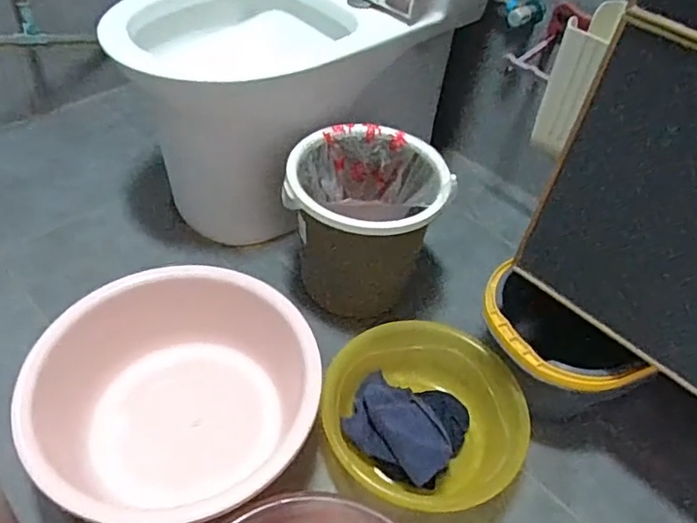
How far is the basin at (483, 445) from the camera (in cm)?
87.4
